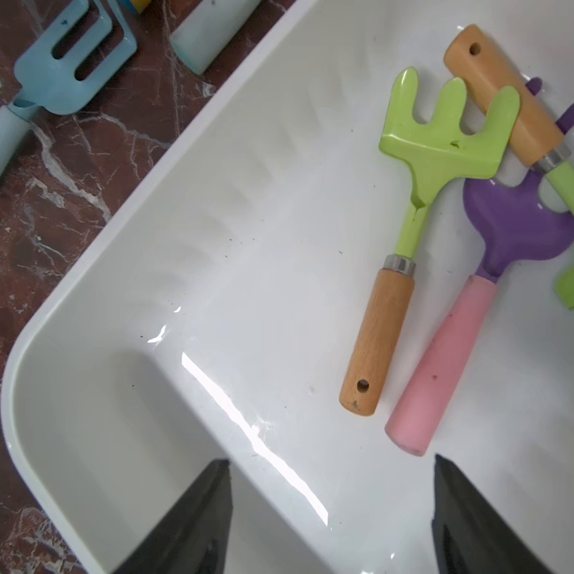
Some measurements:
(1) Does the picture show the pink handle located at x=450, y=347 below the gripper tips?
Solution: No.
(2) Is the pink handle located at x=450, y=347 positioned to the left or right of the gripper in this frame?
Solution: I'm going with right.
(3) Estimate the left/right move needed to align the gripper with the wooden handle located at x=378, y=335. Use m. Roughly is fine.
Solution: I'd say 0.03 metres to the right.
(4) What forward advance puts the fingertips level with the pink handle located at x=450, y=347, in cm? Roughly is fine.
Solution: About 9 centimetres along the axis.
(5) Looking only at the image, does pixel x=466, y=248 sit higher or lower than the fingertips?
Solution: In the image, pixel x=466, y=248 appears higher than the fingertips.
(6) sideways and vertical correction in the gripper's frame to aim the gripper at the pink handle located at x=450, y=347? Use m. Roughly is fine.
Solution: You'd move 0.07 metres to the right and 0.02 metres down.
